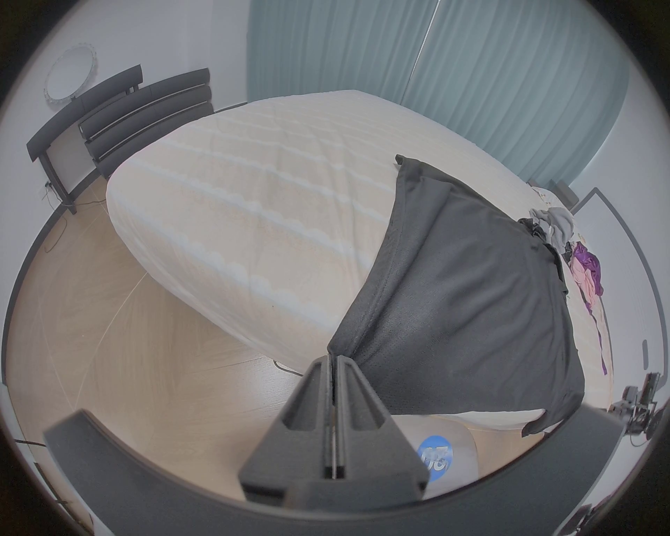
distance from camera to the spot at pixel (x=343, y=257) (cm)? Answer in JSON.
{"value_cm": 18.5}

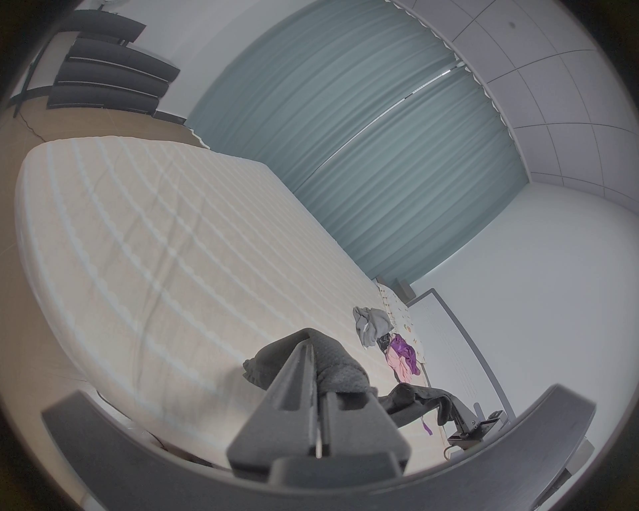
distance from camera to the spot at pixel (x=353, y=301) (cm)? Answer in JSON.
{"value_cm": 88.9}

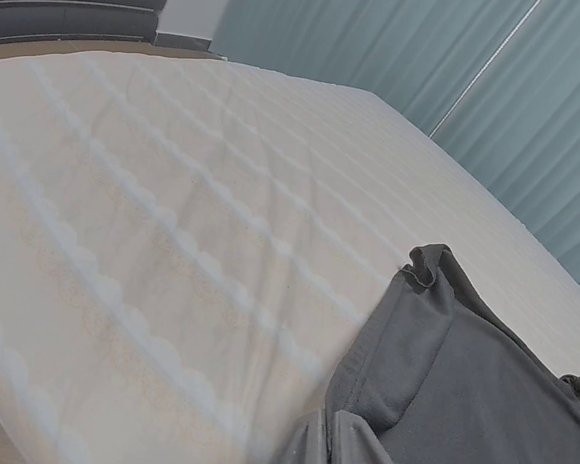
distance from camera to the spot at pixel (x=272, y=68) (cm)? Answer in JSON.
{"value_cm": 191.8}

